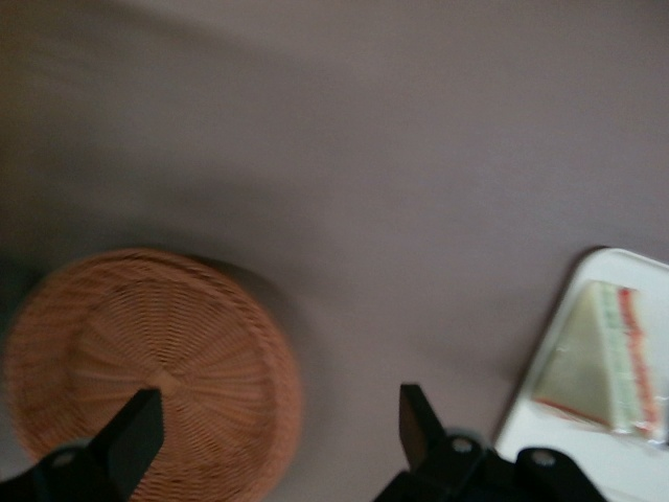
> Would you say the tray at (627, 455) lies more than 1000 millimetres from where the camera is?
No
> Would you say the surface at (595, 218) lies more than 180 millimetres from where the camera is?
Yes
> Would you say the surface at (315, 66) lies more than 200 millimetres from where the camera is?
Yes
